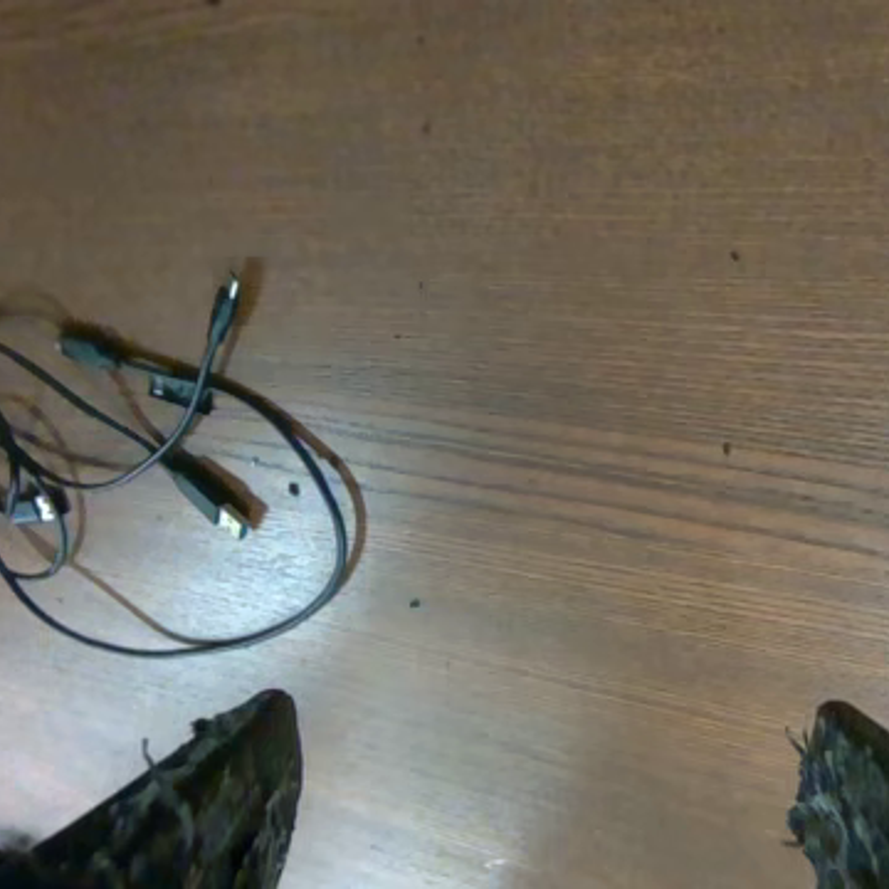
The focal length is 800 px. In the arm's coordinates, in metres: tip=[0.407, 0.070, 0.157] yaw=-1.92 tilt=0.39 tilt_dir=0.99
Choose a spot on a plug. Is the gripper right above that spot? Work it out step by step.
Plug: pixel (198, 477)
Where the gripper would land: (769, 391)
Error right in the picture ≈ -0.237 m
Error up in the picture ≈ -0.066 m
Picture right, in the arm's axes = (cos(yaw), sin(yaw)) = (cos(-1.92), sin(-1.92)) = (-0.342, -0.940)
Picture up, in the arm's axes = (-sin(yaw), cos(yaw)) = (0.940, -0.342)
Move = error right × picture right + error up × picture up = -0.237 × (-0.342, -0.940) + (-0.066) × (0.940, -0.342) = (0.019, 0.245) m
New position = tip + move = (0.407, 0.070) + (0.019, 0.245) = (0.426, 0.315) m
Length of the move = √(0.019² + 0.245²) = 0.246 m
Lined up (within 0.02 m)? 0.246 ≥ 0.02, so no
